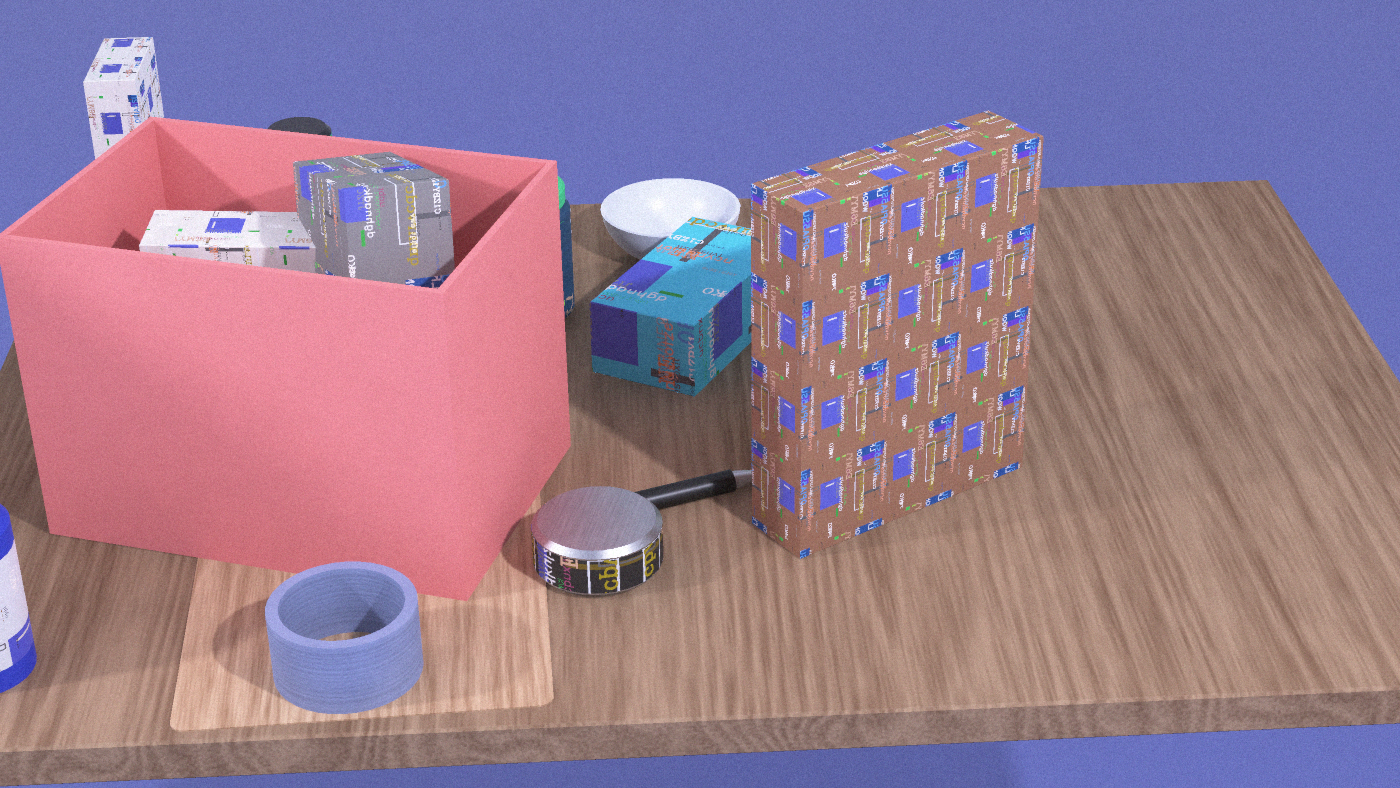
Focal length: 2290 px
1. how far apart the can at (x=597, y=541) and point (x=87, y=470)
Roughly 1.1 feet in a straight line.
2. How far does the camera sit from the bowl at (x=663, y=210)?
Maybe 6.3 feet.
3. the depth at the can at (x=597, y=541)?
That's 4.8 feet.
4. i need the depth for point (x=1245, y=374)
Somewhere near 5.6 feet.
